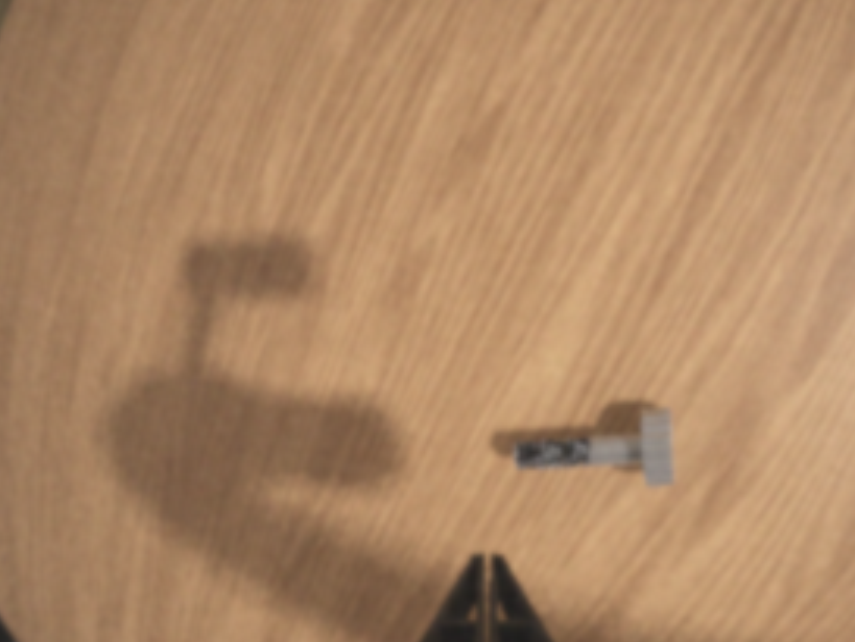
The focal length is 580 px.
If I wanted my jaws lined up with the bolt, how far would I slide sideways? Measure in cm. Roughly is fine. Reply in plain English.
It comes to 4cm right.

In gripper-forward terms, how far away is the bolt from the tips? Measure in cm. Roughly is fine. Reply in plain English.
8cm from the fingertips.

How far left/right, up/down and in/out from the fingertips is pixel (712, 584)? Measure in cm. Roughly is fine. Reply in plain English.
Go 9cm right, 6cm down and 9cm forward.

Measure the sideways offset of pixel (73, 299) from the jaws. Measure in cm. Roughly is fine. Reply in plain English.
30cm left, roughly.

